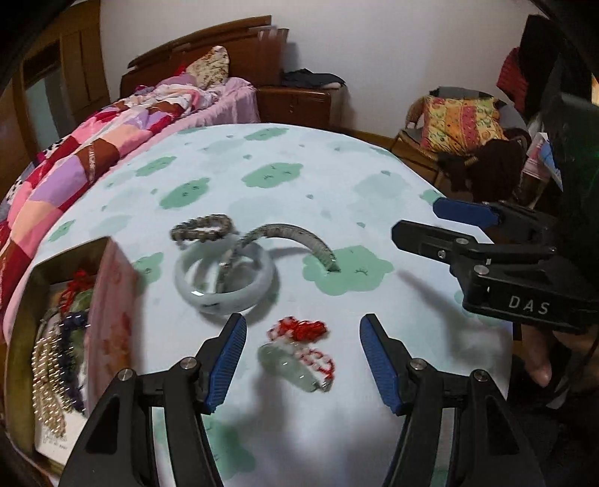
Taking depth into account, the point at (201, 74) and the point at (357, 371) are 1848 mm apart.
Taking depth into account, the point at (442, 234) and the point at (380, 122) are 1829 mm apart.
Taking depth into account, the point at (276, 298) and the point at (398, 351) are 99 mm apart.
Looking at the point at (398, 351) and the point at (357, 371), the camera sits closer to the point at (398, 351).
